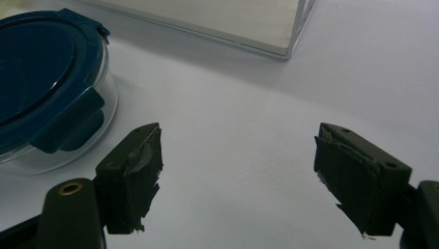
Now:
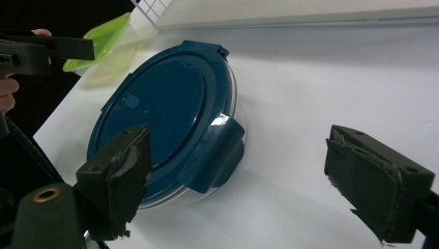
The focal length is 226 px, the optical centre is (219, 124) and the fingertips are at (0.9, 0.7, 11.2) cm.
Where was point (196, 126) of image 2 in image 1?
[55, 90]
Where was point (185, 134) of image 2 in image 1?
[40, 96]
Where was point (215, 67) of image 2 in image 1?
[90, 42]
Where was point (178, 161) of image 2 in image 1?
[25, 120]
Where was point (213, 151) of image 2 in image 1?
[66, 114]
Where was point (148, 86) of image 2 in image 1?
[6, 42]
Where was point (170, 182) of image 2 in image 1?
[11, 138]
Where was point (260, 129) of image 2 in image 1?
[130, 110]
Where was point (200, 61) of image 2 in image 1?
[76, 33]
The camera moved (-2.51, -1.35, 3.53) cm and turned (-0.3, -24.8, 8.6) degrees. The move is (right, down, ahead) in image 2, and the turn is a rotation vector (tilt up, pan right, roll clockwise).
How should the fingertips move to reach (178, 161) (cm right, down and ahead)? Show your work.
Match in image 1: (25, 120)
Lens distortion: small
With the camera's turn undone = (25, 120) rotated by (0.3, 24.8, -8.6) degrees = (156, 136)
Shift in y = 136 - 161 = -25 px
Pixels from centre = 136 - 124 = 12 px
Depth = (focal length * move down - pixels from centre * move ahead) / shift = (226 * (-1.35) - 12 * 3.53) / (-25) = (-305.1 - 42.36) / (-25) = -347.46 / (-25) = 13.9 cm
Right of the camera = (x - centre x) * depth / focal length = (178 - 219) * 13.9 / 226 = -2.5 cm
Down from the camera = (y - centre y) * depth / focal length = (161 - 124) * 13.9 / 226 = 2.3 cm
From the fingertips = (right, down, depth) - fingertips = (-2.5, 2.3, 13.9) - (0.9, 0.7, 11.2) = (-3.4, 1.6, 2.7) cm
Would the fingertips close on that exact spot? no
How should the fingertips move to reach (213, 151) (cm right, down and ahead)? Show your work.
Match in image 1: (66, 114)
Lens distortion: small, but the shift is too small to rely on once the turn is undone
Depth ≈ 13.4 cm
Right of the camera = (x - centre x) * depth / focal length = (213 - 219) * 13.4 / 226 = -0.4 cm
Down from the camera = (y - centre y) * depth / focal length = (151 - 124) * 13.4 / 226 = 1.6 cm
From the fingertips = (right, down, depth) - fingertips = (-0.4, 1.6, 13.4) - (0.9, 0.7, 11.2) = (-1.3, 0.9, 2.2) cm
Would the fingertips close on that exact spot? no
